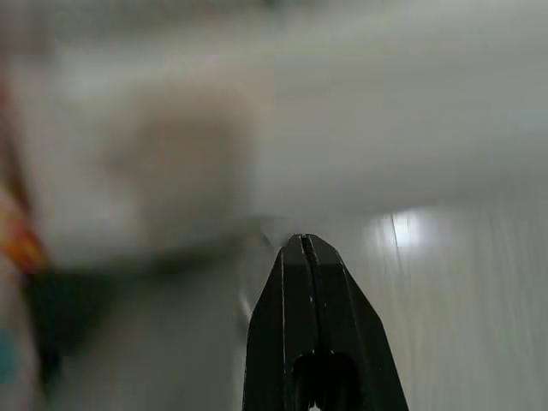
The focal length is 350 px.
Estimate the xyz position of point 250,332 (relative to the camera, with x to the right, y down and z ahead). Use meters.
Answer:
(-0.005, 0.027, 0.072)

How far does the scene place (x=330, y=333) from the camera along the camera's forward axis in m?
0.07

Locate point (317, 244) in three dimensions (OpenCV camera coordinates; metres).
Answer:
(0.012, 0.012, 0.095)

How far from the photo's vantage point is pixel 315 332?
0.07 metres

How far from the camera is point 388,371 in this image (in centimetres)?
6.5

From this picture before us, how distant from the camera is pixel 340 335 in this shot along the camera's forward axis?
6.7 centimetres

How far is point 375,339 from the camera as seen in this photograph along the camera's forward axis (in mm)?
69

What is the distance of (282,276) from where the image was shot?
81 mm

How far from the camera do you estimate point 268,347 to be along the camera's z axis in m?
0.07

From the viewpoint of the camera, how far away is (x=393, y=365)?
67 mm

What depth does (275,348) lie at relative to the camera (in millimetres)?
66

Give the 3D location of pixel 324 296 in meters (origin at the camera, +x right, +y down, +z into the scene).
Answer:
(0.011, 0.021, 0.074)
